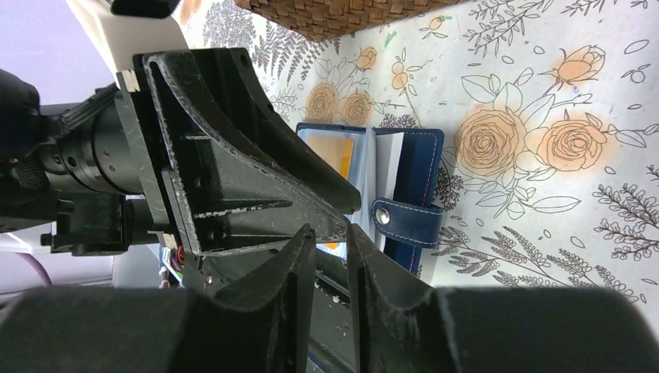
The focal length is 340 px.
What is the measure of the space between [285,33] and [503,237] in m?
0.273

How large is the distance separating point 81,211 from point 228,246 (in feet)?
0.985

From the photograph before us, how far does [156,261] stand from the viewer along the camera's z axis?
1.785 feet

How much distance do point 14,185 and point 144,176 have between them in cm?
9.4

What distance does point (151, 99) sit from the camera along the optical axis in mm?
159

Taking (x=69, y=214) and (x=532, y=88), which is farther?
(x=69, y=214)

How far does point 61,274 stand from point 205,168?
70.6 centimetres

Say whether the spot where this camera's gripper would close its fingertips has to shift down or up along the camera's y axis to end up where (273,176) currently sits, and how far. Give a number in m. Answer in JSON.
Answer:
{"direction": "up", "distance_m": 0.025}

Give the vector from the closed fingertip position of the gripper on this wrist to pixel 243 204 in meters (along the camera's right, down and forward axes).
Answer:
(-0.045, -0.011, 0.023)

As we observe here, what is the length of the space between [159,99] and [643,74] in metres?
0.214

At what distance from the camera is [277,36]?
0.341m

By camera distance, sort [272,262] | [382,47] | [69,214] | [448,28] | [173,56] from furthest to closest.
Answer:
[69,214]
[382,47]
[448,28]
[173,56]
[272,262]

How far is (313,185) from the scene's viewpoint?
0.670 feet

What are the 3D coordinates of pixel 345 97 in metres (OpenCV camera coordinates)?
(0.010, -0.075, 0.273)

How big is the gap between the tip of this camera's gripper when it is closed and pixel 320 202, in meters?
0.025

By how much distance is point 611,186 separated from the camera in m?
0.155

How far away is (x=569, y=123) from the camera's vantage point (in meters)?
0.167

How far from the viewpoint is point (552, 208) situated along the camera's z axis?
17.1 centimetres

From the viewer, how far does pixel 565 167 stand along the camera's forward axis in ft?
0.550

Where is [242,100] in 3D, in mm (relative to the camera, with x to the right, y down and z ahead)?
(-53, -52, 194)

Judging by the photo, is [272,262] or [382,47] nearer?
[272,262]

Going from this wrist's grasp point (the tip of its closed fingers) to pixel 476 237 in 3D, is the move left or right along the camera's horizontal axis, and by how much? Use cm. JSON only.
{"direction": "right", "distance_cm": 8.5}

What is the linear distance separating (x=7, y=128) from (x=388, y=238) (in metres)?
0.197

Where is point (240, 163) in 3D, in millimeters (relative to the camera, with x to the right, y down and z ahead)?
(-46, -13, 166)

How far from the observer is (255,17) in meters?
0.371

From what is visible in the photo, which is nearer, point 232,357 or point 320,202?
point 232,357

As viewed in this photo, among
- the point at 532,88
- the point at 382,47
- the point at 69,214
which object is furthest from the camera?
the point at 69,214
